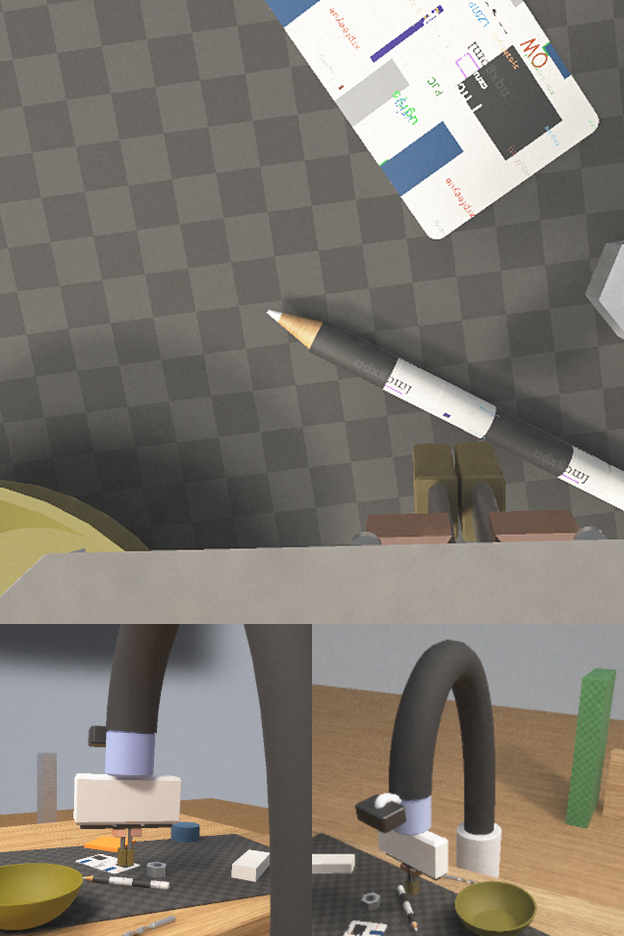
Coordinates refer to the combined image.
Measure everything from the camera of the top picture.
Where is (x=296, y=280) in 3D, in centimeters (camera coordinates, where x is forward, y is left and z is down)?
(17.5, 0.4, -0.9)

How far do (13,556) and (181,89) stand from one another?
0.461 feet

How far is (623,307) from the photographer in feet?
0.488

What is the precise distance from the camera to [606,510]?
6.67 inches

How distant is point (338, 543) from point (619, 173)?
130mm

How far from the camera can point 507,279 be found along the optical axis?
0.166m

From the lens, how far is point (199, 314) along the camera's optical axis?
181 mm

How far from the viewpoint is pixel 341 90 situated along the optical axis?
0.544 ft

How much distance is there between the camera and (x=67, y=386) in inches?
7.49

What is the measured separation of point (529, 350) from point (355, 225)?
0.193ft

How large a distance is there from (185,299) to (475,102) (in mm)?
95

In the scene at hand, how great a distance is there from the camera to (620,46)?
15.3 cm

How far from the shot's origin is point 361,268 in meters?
0.172

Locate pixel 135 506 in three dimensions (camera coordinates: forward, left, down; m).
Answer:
(0.192, 0.050, 0.056)

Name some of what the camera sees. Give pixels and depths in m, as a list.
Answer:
- card [443, 94]: 0.162 m
- pen [465, 410]: 0.163 m
